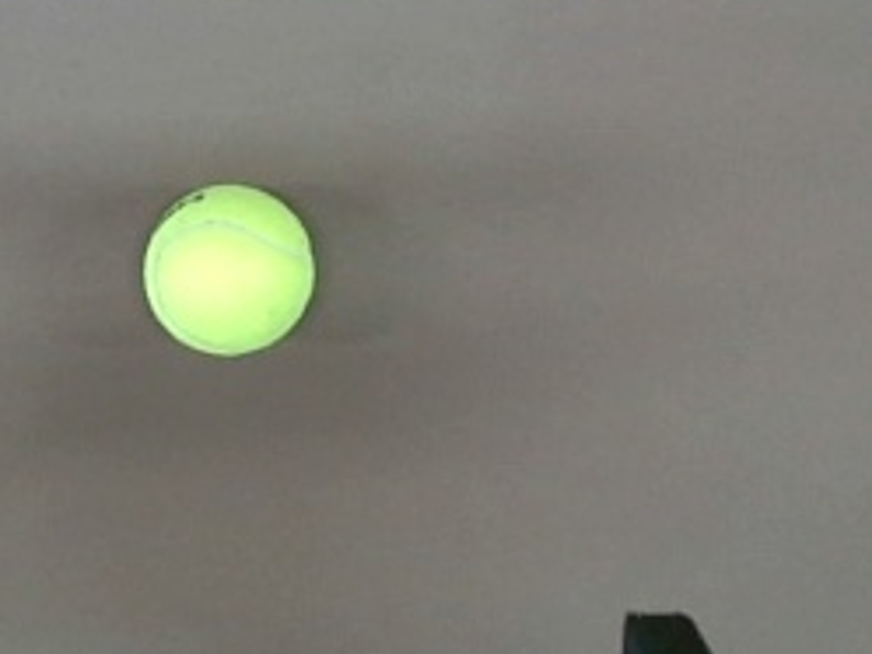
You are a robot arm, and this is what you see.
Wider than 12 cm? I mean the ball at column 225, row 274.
No
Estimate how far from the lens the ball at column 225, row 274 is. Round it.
50 cm
